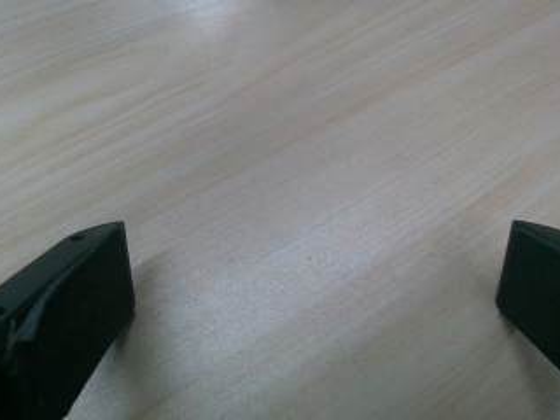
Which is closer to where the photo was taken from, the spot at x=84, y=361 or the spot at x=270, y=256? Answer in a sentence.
Looking at the spot at x=84, y=361 and the spot at x=270, y=256, what sits nearer the lens is the spot at x=84, y=361.
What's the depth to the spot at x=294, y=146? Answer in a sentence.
The distance from the camera to the spot at x=294, y=146 comes out to 0.122 m.
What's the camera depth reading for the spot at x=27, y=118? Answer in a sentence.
The z-distance from the camera to the spot at x=27, y=118 is 0.127 m.
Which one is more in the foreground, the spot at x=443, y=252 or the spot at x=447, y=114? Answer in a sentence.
Checking the spot at x=443, y=252 against the spot at x=447, y=114, the one with less depth is the spot at x=443, y=252.
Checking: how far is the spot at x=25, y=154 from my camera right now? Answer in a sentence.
Measured from the camera, the spot at x=25, y=154 is 0.120 m away.
